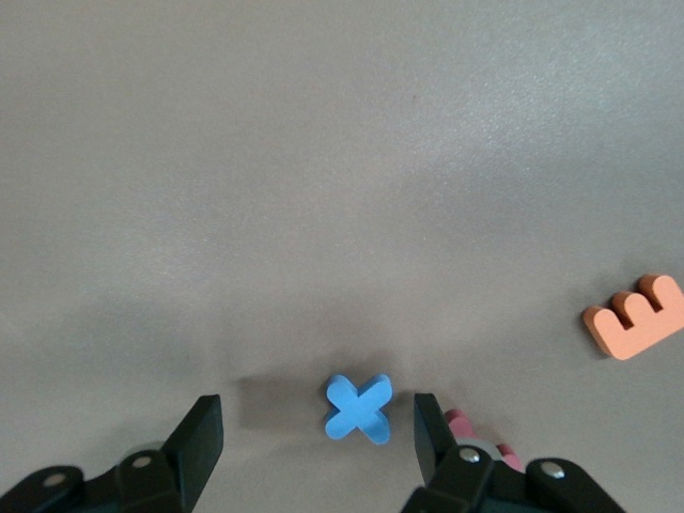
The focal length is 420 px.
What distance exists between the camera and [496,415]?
16.0cm

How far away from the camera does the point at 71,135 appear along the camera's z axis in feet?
0.524

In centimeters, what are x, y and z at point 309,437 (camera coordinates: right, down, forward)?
(-1.4, 7.1, 16.4)

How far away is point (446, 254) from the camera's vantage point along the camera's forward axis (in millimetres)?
156

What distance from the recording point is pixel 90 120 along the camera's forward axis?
6.26 inches

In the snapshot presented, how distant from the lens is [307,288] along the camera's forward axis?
16.0cm

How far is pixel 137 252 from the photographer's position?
162mm

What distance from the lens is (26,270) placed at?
164mm

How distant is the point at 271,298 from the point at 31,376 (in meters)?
0.105

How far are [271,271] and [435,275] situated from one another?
6.3 cm

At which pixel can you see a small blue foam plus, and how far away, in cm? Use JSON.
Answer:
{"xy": [359, 407], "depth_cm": 15.4}

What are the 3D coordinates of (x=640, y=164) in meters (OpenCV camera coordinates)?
(0.109, -0.035, 0.151)

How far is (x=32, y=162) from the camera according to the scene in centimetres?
16.1

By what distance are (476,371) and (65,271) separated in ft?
0.547

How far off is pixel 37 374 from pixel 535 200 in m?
0.209
